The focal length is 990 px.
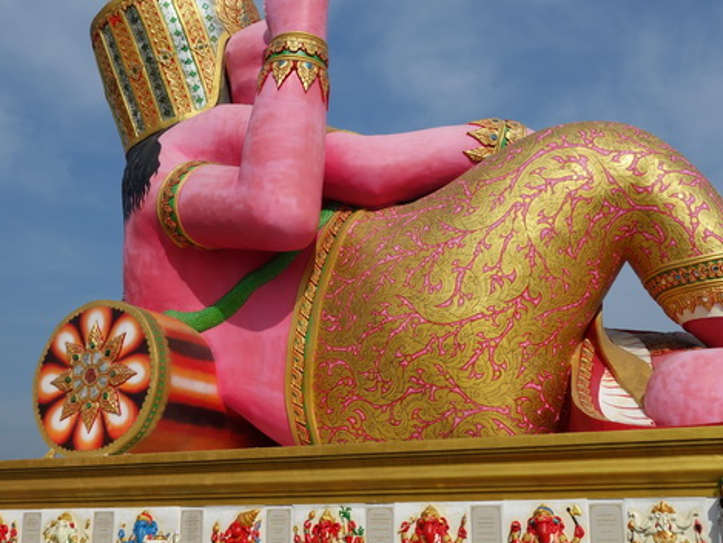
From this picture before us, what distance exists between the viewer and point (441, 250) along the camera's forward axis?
8.87m

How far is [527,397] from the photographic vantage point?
28.2 feet

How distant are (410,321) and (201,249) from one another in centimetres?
263

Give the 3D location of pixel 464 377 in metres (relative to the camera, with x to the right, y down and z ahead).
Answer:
(0.89, 0.91, 8.53)

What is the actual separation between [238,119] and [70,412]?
3407mm

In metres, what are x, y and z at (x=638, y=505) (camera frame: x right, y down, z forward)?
(2.03, 1.71, 7.25)

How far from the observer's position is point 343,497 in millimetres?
8164

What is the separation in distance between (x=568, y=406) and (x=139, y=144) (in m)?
5.56

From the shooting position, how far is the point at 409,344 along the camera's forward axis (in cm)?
869

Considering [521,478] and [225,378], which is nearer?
[521,478]

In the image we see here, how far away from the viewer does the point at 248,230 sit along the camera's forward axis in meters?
9.32

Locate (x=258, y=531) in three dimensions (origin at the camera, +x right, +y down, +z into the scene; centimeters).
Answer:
(-88, 222, 843)

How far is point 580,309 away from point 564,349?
15.1 inches

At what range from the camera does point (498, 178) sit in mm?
9022

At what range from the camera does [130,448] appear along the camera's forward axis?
30.3 feet

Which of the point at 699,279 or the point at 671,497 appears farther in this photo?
the point at 699,279

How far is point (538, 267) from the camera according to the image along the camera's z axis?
8.70m

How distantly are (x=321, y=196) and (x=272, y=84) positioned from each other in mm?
1170

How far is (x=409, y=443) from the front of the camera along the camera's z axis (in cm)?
790

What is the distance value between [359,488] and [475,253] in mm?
2281
